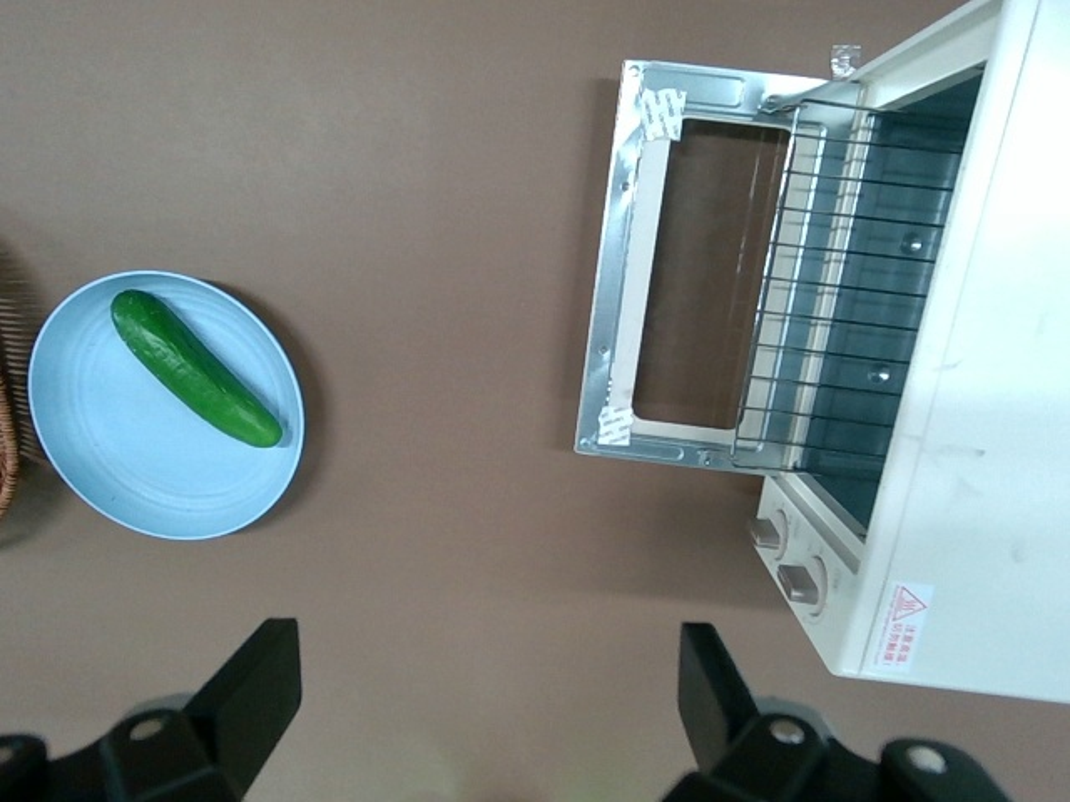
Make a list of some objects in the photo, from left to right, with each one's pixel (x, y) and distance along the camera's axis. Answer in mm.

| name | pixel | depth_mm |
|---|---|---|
| brown wicker basket | [9, 440] | 521 |
| light blue plate | [111, 430] | 544 |
| green cucumber | [146, 324] | 490 |
| white toaster oven | [851, 294] | 461 |

